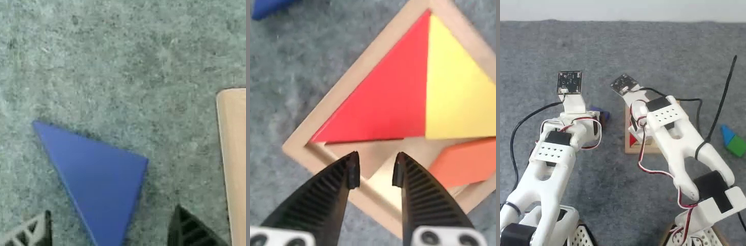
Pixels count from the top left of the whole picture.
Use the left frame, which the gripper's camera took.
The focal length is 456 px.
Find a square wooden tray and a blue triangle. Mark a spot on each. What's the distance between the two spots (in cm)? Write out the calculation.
Square wooden tray: pixel (233, 176), depth ≈ 18.8 cm
Blue triangle: pixel (94, 187), depth ≈ 17.4 cm
Offset across the image ≈ 5.7 cm
Depth offset = 18.8 - 17.4 = 1.4 cm
Distance = √(offset across the image² + depth offset²) = √(5.7² + 1.4²) = 5.9 cm
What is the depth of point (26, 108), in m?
0.188
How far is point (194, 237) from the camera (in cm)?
11.7
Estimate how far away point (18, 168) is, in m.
0.182
